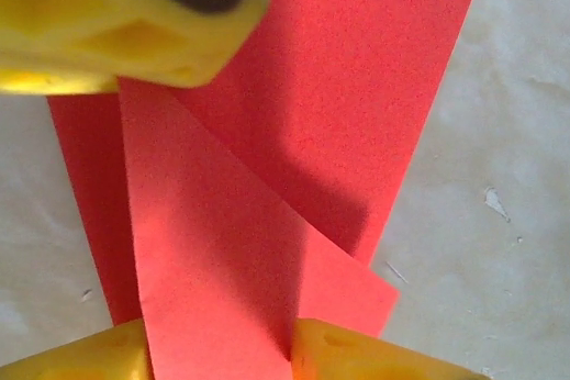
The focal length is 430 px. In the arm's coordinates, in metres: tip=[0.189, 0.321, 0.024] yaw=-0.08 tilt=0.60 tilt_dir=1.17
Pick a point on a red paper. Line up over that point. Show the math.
Red paper: at (222, 331)
Spot straight below the gripper: (229, 340)
Offset right in the image ≈ -0.002 m
Offset up in the image ≈ 0.003 m
Image right, in the arm's axes = (cos(yaw), sin(yaw)) = (cos(-0.08), sin(-0.08)) = (0.997, -0.080)
Image up, in the arm's axes = (-sin(yaw), cos(yaw)) = (0.080, 0.997)
Move = offset right × image right + offset up × image up = -0.002 × (0.997, -0.080) + 0.003 × (0.080, 0.997) = (-0.002, 0.003) m
New position = tip + move = (0.189, 0.321) + (-0.002, 0.003) = (0.187, 0.324) m
Distance to move = √((-0.002)² + 0.003²) = 0.004 m
Lined up before moving (within 0.02 m)? 0.004 < 0.02, so yes
